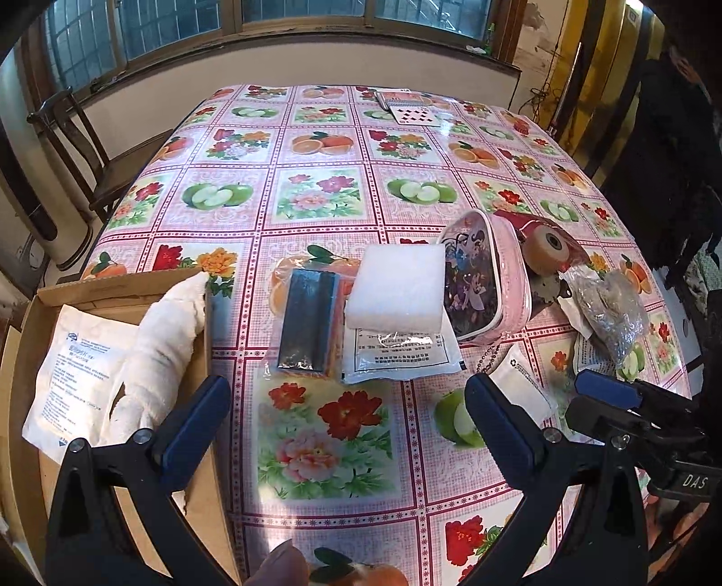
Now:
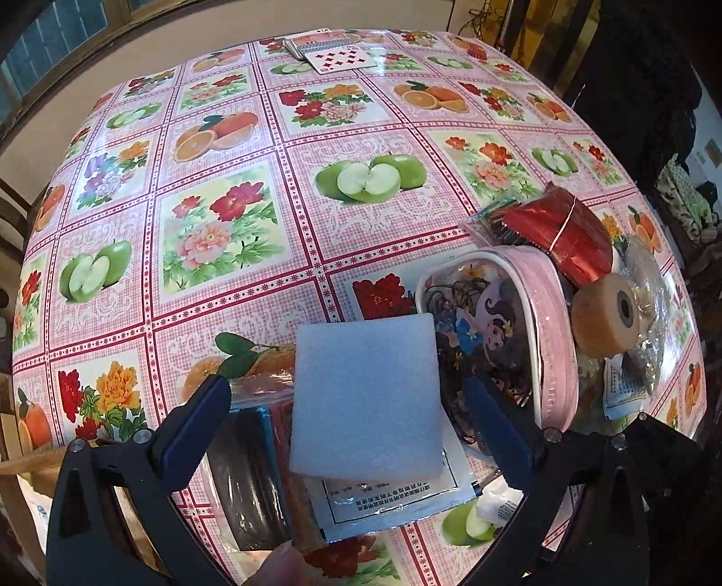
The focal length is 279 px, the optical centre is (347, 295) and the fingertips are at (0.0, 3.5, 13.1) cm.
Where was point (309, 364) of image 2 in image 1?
[371, 257]
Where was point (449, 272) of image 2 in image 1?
[455, 225]
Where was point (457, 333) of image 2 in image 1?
[456, 258]
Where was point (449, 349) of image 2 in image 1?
[451, 269]
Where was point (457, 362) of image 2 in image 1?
[455, 276]
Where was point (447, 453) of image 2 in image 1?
[444, 339]
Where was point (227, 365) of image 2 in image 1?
[312, 261]
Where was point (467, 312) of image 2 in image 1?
[462, 244]
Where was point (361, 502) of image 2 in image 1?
[378, 358]
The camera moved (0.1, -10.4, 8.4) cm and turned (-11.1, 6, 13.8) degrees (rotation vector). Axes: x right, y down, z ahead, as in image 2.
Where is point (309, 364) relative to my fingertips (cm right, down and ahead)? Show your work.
Same point in image 1: (371, 257)
Lens distortion: small
Corrected for the turn = (371, 257) rotated by (11.1, -6, -13.8) degrees = (325, 199)
Shift in y = 199 - 364 = -165 px
Pixels from centre = 199 - 295 = -96 px
Depth = (focal length * move down - pixels from centre * move ahead) / shift = (279 * (-10.4) - (-96) * 8.4) / (-165) = (-2901.6 - (-806.4)) / (-165) = -2095.2 / (-165) = 12.7 cm
Right of the camera = (x - centre x) * depth / focal length = (309 - 347) * 12.7 / 279 = -1.7 cm
Down from the camera = (y - centre y) * depth / focal length = (364 - 295) * 12.7 / 279 = 3.1 cm
From the fingertips = (right, down, depth) - fingertips = (-1.7, 3.1, 12.7) - (0.0, 3.5, 13.1) = (-1.7, -0.4, -0.4) cm
Would closing now pinch that exact spot? yes
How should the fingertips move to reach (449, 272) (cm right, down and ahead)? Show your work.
Same point in image 1: (455, 225)
Lens distortion: too large to triangulate
Depth by eye ≈ 12.6 cm
Right of the camera ≈ 4.9 cm
Down from the camera ≈ -1.1 cm
From the fingertips = (right, down, depth) - fingertips = (4.9, -1.1, 12.6) - (0.0, 3.5, 13.1) = (4.9, -4.6, -0.5) cm
Would closing now pinch that exact spot? no
